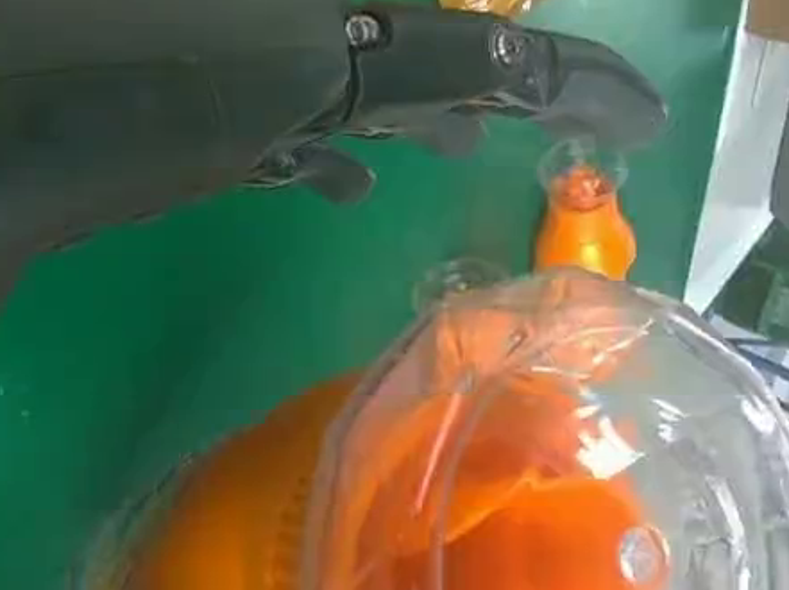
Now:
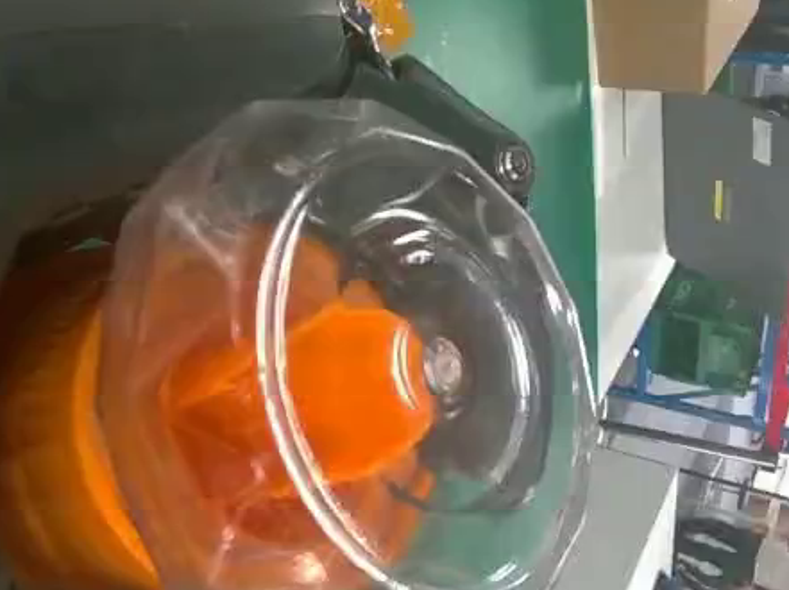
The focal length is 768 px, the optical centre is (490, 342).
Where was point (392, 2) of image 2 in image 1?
out of view
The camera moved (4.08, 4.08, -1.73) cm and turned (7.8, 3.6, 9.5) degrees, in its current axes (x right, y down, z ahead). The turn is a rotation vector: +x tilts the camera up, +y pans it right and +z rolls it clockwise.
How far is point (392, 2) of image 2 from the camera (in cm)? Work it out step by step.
Same point in image 1: out of view, so can't triangulate
Depth by eye ~ 48.6 cm
